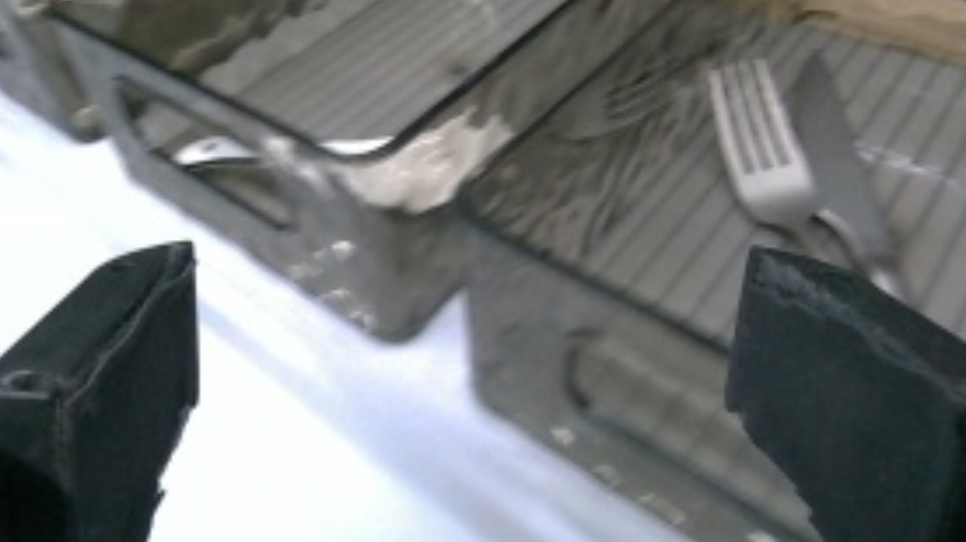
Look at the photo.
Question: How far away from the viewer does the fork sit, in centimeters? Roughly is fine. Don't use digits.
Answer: Twenty-six centimetres

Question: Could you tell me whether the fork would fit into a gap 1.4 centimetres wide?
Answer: No

